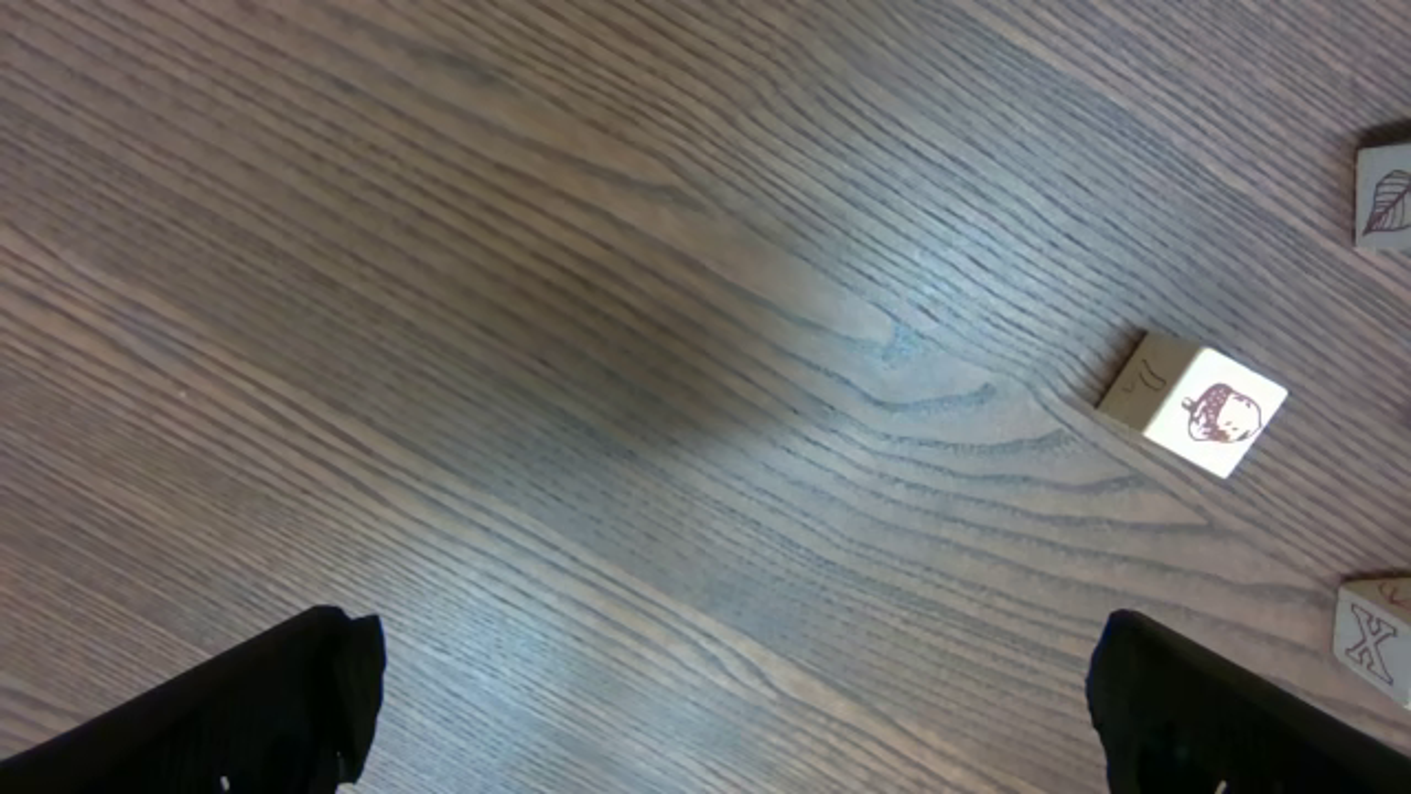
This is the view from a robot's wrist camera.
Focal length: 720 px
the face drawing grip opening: 0.020 metres
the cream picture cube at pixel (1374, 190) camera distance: 0.212 metres
